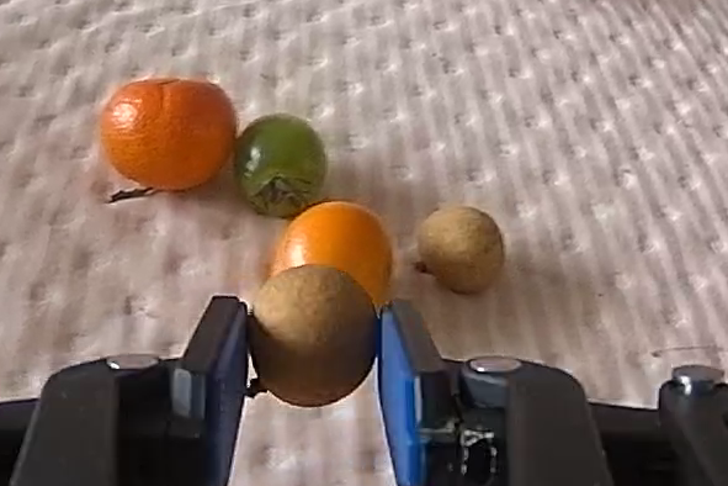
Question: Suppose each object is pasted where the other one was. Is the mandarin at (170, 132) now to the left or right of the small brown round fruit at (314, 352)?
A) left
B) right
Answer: B

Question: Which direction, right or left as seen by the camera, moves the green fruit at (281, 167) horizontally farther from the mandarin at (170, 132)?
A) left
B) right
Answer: B

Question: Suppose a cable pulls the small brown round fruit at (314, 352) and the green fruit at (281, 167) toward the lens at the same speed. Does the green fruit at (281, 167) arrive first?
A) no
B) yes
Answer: A

